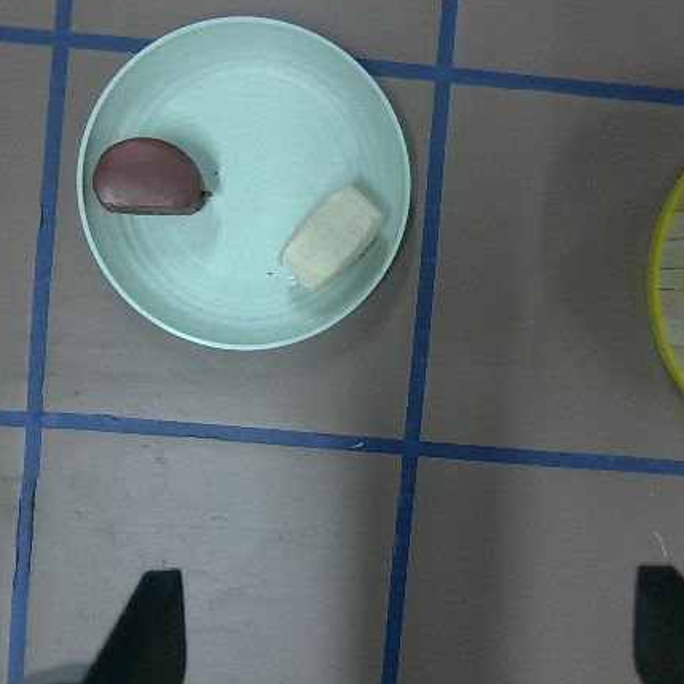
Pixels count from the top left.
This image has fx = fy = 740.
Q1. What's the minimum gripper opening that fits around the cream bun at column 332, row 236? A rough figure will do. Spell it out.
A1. Thirty-eight millimetres

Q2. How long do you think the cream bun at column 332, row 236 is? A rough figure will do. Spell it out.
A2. Sixty-two millimetres

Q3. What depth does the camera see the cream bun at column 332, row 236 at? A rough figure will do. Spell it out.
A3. Four hundred twenty-four millimetres

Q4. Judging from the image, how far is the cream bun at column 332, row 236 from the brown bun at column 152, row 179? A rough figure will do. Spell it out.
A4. One hundred nine millimetres

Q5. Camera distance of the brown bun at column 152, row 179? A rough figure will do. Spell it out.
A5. Four hundred twenty-seven millimetres

